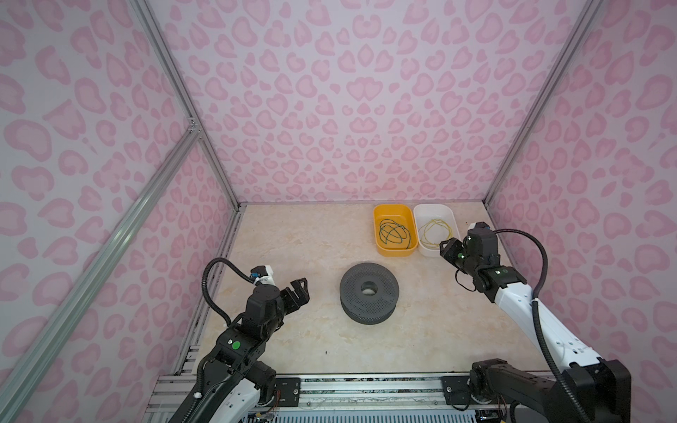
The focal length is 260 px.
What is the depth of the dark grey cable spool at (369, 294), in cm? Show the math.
Opposite edges: (338, 294), (400, 294)
Actual size ≈ 20.3 cm
Size in the image = 400 - 338 = 62 px
Distance = focal length · actual size / size in the image = 260 · 20.3 / 62 = 85.1 cm
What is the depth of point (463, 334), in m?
0.855
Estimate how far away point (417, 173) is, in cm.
115.1
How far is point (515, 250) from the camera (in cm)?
109.1
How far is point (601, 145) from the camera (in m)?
0.720
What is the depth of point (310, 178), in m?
1.167
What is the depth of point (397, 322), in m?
0.881
